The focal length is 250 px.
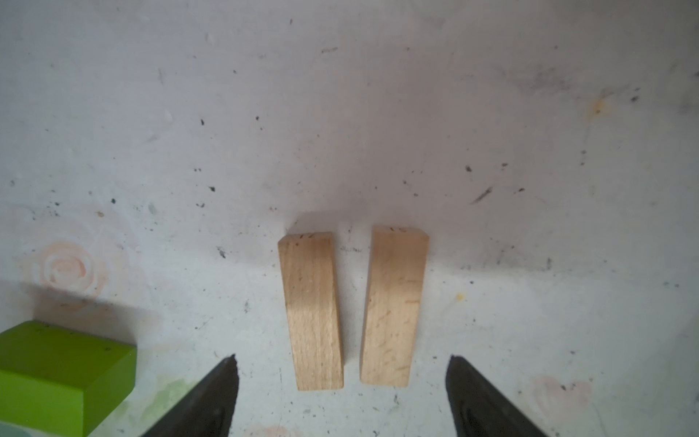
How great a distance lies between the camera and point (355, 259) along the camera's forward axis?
0.127m

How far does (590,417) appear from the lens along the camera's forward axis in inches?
5.66

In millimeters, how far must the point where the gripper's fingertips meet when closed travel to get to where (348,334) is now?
42

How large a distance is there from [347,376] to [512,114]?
0.152m

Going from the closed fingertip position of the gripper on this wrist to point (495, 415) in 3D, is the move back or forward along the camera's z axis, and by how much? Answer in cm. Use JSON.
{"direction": "back", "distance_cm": 2.9}

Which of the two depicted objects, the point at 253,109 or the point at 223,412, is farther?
the point at 253,109

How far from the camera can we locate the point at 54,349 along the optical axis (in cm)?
12.4

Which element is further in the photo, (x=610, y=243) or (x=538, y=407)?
(x=538, y=407)

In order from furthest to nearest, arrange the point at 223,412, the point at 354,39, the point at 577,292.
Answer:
the point at 577,292, the point at 354,39, the point at 223,412

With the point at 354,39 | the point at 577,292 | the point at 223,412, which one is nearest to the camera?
the point at 223,412

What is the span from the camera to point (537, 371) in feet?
0.453

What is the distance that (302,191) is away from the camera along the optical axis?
0.120 meters

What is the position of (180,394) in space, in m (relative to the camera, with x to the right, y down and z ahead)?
(-0.097, 0.091, 0.146)

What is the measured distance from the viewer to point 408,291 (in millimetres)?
115

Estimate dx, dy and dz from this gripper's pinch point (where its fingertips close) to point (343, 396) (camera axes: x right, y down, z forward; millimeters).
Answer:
(2, 41, 50)

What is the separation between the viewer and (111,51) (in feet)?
0.360

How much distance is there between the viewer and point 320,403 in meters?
0.146

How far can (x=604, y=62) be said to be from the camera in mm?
107

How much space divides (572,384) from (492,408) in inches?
4.75

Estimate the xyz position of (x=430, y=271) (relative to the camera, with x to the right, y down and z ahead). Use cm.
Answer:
(4.5, 2.0, 12.8)

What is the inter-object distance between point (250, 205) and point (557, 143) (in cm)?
14.8

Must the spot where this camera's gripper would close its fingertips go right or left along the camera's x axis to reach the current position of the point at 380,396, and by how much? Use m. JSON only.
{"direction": "right", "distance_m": 0.023}

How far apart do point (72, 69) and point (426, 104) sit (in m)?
0.162

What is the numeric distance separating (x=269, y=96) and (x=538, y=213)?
0.139 meters

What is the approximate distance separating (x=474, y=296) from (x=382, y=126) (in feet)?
0.310

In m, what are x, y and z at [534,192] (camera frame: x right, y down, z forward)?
(0.092, -0.017, 0.118)

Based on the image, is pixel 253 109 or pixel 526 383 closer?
pixel 253 109
